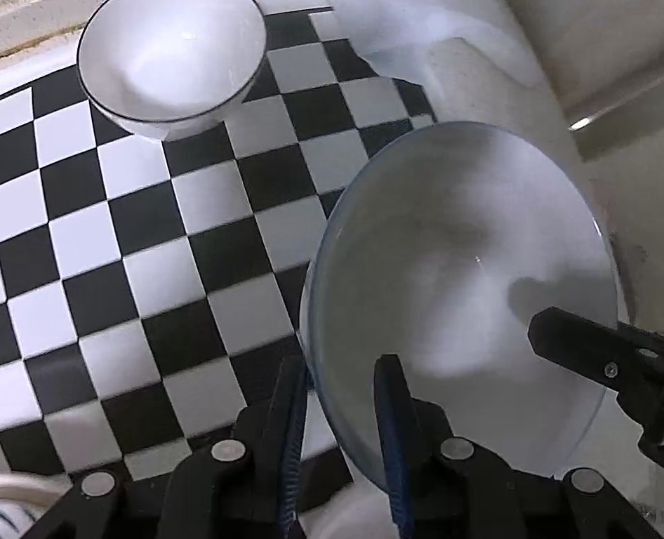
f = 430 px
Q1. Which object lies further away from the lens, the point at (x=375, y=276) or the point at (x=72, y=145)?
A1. The point at (x=72, y=145).

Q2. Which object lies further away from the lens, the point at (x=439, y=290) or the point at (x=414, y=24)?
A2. The point at (x=414, y=24).

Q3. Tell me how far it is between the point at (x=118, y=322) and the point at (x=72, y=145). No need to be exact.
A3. 12 centimetres.

